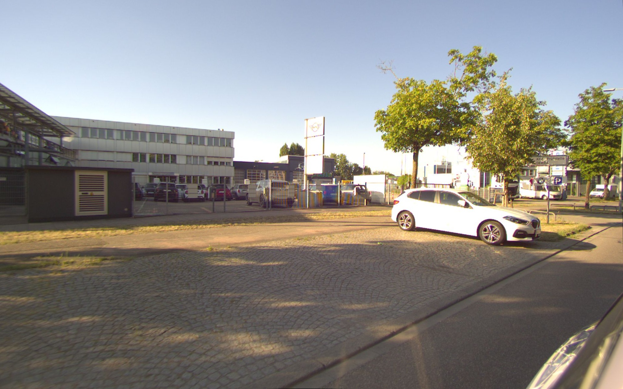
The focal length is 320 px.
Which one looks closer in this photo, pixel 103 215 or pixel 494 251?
pixel 494 251

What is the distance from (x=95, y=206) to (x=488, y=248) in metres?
12.6

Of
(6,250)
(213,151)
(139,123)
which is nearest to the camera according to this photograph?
(6,250)

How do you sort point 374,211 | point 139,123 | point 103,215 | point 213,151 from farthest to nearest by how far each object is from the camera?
point 213,151 → point 139,123 → point 374,211 → point 103,215

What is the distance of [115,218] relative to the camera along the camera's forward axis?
11750 mm

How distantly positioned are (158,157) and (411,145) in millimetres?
50987

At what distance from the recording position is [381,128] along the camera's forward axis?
790 inches

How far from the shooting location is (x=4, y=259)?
562 cm

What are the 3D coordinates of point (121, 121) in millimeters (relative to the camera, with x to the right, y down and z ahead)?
(-31955, -11426, 55246)

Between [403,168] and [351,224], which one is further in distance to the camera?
[403,168]

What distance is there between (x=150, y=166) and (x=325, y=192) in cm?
4647

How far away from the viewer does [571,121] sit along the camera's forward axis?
26.8 meters

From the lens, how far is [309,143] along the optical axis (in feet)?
66.4

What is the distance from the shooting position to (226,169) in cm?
6314

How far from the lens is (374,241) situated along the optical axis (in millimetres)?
8458

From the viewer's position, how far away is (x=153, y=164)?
189ft

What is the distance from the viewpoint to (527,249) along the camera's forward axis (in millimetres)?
8067

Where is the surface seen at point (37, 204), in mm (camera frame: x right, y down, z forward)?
(-8763, 413, 10469)

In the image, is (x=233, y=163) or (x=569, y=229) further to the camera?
(x=233, y=163)

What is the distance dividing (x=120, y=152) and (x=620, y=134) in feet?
211

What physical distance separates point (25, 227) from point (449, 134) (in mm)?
18016

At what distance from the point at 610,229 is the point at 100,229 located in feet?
58.8

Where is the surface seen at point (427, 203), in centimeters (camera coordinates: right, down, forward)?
(382, 39, 1022)
